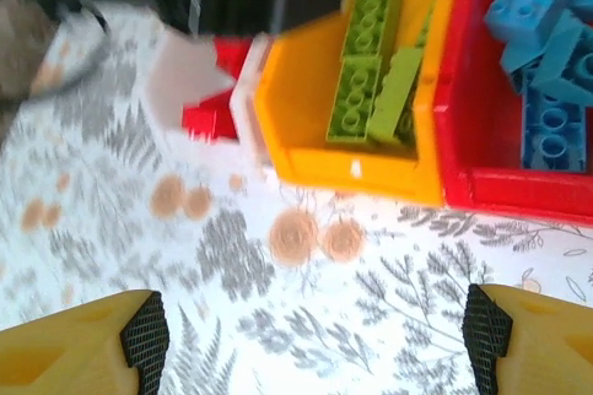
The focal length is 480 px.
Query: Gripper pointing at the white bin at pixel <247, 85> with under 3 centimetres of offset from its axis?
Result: no
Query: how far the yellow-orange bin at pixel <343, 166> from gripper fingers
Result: 21.2 centimetres
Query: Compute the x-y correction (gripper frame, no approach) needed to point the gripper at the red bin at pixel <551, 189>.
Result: right 11.9 centimetres and down 5.5 centimetres
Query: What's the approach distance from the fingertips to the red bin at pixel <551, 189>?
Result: 12.9 centimetres
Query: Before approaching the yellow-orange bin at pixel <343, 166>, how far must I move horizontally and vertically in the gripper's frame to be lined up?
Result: right 2.2 centimetres and down 7.9 centimetres
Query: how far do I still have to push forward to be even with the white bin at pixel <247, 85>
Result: 23.7 centimetres
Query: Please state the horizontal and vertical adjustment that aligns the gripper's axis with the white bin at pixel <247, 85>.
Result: left 4.1 centimetres and down 4.0 centimetres
